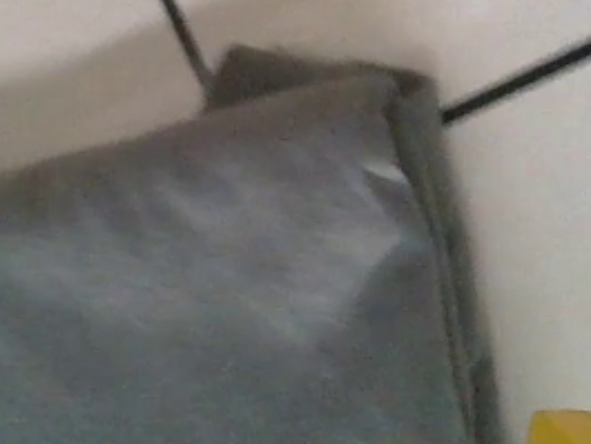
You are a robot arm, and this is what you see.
Seen from the camera, the shirt at (132,373) lies at a depth of 8.3 in.
In camera coordinates, the spot at pixel (170,242) has a depth of 7.7 in.
The z-distance from the camera to the spot at pixel (197,85) is 8.4 in.
From the look of it, the spot at pixel (398,50) is 7.7 in from the camera.
Looking through the camera, the spot at pixel (204,192) is about 7.4 in away.
